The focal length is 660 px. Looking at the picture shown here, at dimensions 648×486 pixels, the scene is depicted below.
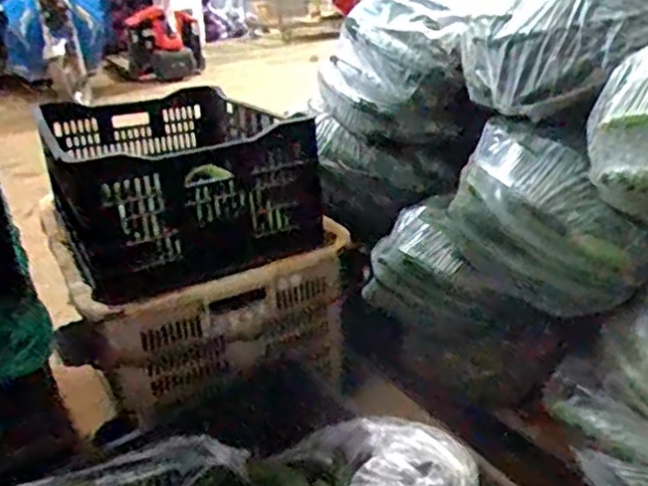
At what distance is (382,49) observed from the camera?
126.1cm

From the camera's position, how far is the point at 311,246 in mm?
1158

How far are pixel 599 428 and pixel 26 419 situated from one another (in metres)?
0.83

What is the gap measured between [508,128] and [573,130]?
144 millimetres

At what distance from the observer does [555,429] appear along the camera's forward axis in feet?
3.45

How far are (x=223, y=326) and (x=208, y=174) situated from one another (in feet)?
0.82

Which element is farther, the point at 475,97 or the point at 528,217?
the point at 475,97

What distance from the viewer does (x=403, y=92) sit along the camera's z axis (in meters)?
1.25

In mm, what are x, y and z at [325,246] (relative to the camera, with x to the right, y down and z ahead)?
(4, 6, 1166)

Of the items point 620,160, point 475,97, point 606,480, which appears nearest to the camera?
point 620,160

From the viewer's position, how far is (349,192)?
4.188 ft

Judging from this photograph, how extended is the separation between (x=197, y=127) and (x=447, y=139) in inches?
24.41

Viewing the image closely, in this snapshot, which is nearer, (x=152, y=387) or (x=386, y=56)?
(x=152, y=387)

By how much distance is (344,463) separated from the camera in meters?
0.93

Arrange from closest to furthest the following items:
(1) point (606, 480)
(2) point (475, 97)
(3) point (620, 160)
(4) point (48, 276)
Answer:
(3) point (620, 160) < (1) point (606, 480) < (2) point (475, 97) < (4) point (48, 276)

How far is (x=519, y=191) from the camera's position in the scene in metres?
1.02

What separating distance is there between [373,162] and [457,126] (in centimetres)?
17.7

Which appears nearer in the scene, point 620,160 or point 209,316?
point 620,160

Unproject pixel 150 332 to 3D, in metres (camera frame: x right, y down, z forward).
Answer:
(-0.264, 0.136, 1.023)

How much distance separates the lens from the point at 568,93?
99.7 centimetres

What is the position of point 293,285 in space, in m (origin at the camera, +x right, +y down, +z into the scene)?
(-0.052, 0.072, 1.135)

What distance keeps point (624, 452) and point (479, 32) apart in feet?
2.33

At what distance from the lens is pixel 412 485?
2.568ft
